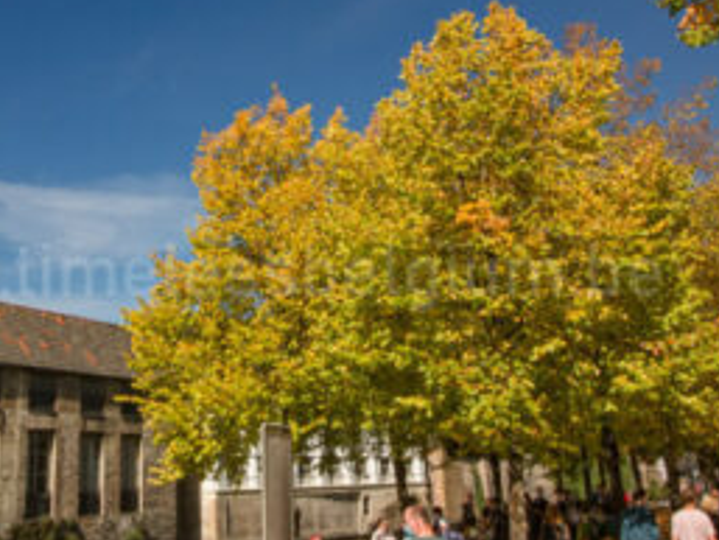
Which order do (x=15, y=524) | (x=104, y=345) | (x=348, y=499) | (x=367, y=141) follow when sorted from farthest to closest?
1. (x=348, y=499)
2. (x=104, y=345)
3. (x=15, y=524)
4. (x=367, y=141)

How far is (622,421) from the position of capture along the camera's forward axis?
49.4ft

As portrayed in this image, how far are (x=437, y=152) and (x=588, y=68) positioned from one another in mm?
2975

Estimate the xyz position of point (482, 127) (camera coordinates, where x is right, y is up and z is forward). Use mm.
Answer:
(1768, 2127, 13941)

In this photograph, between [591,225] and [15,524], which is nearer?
[591,225]

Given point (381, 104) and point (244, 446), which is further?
point (244, 446)

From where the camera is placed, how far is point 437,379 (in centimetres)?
1274

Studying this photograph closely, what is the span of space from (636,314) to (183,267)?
10679 millimetres

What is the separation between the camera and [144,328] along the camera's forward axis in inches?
835

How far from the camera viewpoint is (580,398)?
1309 cm

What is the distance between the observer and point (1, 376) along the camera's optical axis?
29646 mm

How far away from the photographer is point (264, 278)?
2008 centimetres

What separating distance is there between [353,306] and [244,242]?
7163mm

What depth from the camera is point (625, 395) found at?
13.5m

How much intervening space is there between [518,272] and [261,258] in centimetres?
930

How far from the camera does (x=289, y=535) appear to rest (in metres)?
14.4

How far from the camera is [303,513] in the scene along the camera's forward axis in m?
43.6

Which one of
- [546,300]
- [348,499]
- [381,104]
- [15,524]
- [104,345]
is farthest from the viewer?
[348,499]

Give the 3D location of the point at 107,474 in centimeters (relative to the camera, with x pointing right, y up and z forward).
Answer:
(-951, -765, 3323)

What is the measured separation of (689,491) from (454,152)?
547 centimetres

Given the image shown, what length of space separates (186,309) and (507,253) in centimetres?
1012

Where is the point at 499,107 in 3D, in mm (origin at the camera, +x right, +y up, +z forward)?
(1966, 2359, 13620)

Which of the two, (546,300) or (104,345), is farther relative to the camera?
(104,345)
